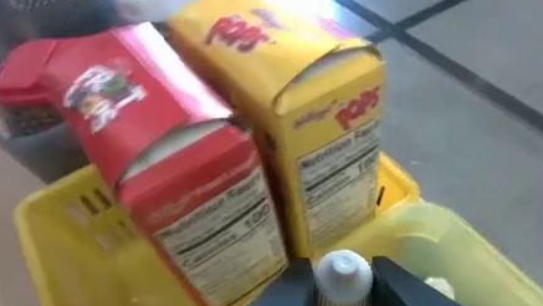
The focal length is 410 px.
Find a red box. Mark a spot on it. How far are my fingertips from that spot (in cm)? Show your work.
Where the fingertips would meet: pixel (349, 278), depth ~ 10.9 cm
Red box: pixel (184, 176), depth ~ 10.2 cm
Forward = object depth - fingertip depth = 10.2 - 10.9 = -0.7 cm
Right of the fingertips ~ -4.2 cm
Down from the fingertips ~ -2.7 cm
Distance = sqrt(forward**2 + right**2 + down**2) = sqrt((-0.7)**2 + (-4.2)**2 + (-2.7)**2) = 5.0 cm
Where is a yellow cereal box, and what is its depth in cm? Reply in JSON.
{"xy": [313, 95], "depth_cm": 11.1}
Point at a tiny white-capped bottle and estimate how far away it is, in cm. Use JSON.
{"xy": [341, 287], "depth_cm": 9.5}
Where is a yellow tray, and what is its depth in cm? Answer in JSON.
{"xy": [52, 249], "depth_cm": 18.2}
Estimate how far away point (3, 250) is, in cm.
24.0
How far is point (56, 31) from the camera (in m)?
0.32
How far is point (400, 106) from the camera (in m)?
1.50
